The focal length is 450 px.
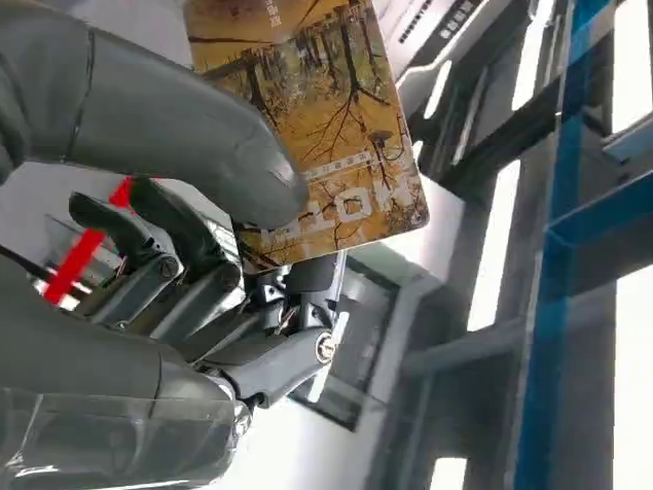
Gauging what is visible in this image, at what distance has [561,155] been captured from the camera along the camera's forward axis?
109.55 inches

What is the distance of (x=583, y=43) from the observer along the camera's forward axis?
11.103ft

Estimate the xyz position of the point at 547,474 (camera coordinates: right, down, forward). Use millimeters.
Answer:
(925, 962, 1905)

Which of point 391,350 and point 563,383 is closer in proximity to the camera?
point 563,383

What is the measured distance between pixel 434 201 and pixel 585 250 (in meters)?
1.51

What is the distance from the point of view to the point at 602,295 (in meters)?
2.16

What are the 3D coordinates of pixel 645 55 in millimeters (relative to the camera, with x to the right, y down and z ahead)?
(1790, -1069, 2608)

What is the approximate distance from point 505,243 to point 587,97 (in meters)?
1.17

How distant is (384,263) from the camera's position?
3703 millimetres

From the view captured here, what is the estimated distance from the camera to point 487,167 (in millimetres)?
3932

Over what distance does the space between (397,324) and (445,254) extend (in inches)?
26.93

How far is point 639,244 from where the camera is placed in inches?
86.81

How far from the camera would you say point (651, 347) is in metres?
1.72

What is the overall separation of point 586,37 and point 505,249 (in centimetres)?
183.9

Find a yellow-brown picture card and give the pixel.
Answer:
[316,112]

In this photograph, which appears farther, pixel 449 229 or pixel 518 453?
pixel 449 229

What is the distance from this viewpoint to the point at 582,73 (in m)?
3.21
